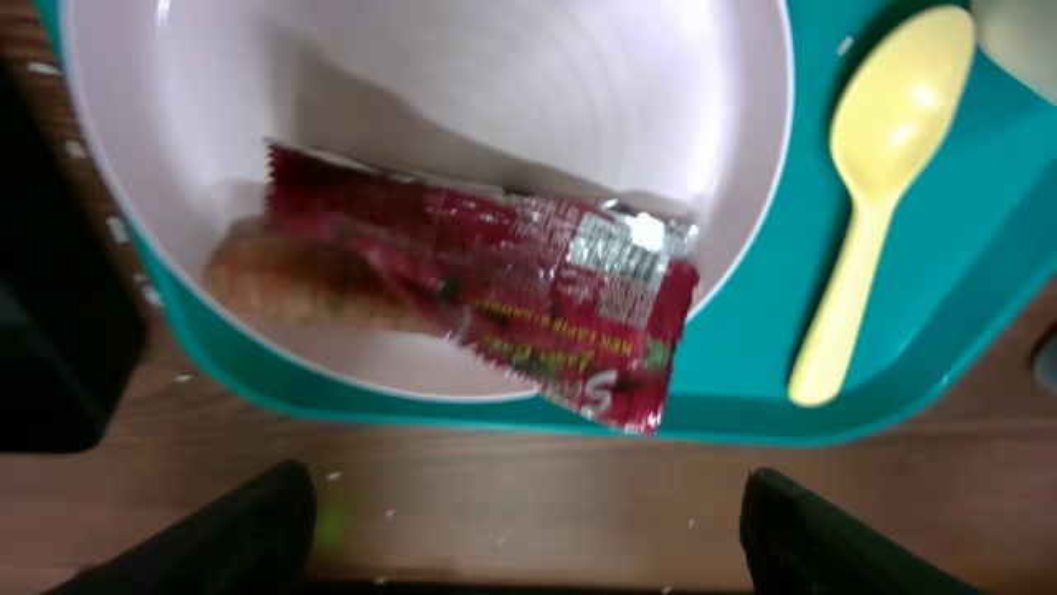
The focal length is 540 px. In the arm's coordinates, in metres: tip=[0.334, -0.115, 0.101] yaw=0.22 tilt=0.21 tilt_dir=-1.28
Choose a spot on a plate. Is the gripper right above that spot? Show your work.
Plate: at (606, 98)
Going straight down, the gripper lands at: (523, 237)
Gap right in the image ≈ 0.024 m
Gap up in the image ≈ 0.038 m
Image right, in the arm's axes = (cos(yaw), sin(yaw)) = (cos(0.22), sin(0.22)) = (0.976, 0.218)
Image up, in the arm's axes = (-sin(yaw), cos(yaw)) = (-0.218, 0.976)
Move = gap right * image right + gap up * image up = 0.024 * (0.976, 0.218) + 0.038 * (-0.218, 0.976) = (0.015, 0.042) m
Target = tip + move = (0.334, -0.115) + (0.015, 0.042) = (0.349, -0.073) m
Length of the move = sqrt(0.015^2 + 0.042^2) = 0.045 m
Lined up (within 0.02 m)? 0.045 >= 0.02, so no
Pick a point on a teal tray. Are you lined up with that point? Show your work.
Teal tray: at (970, 250)
Going straight down, the gripper lands at: (523, 237)
Gap right in the image ≈ 0.161 m
Gap up in the image ≈ -0.015 m
Image right, in the arm's axes = (cos(yaw), sin(yaw)) = (cos(0.22), sin(0.22)) = (0.976, 0.218)
Image up, in the arm's axes = (-sin(yaw), cos(yaw)) = (-0.218, 0.976)
Move = gap right * image right + gap up * image up = 0.161 * (0.976, 0.218) + (-0.015) * (-0.218, 0.976) = (0.160, 0.020) m
Target = tip + move = (0.334, -0.115) + (0.160, 0.020) = (0.494, -0.095) m
Length of the move = sqrt(0.160^2 + 0.020^2) = 0.161 m
Lined up (within 0.02 m)? 0.161 >= 0.02, so no
